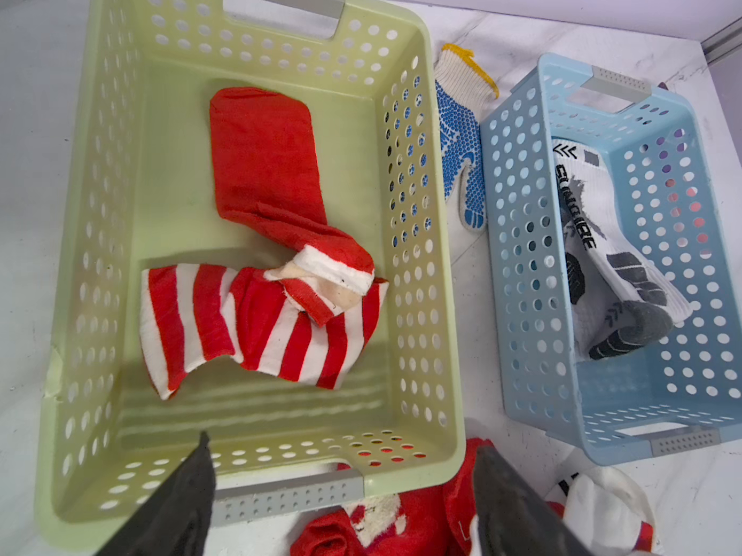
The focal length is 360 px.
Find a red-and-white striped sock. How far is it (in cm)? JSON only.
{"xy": [213, 311], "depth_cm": 21.6}
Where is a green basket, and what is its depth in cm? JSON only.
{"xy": [166, 51], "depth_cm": 27.0}
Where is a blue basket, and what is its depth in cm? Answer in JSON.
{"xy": [683, 382], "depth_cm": 35.5}
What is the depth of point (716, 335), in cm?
33.5
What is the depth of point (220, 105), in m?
0.270
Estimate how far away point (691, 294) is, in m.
0.355
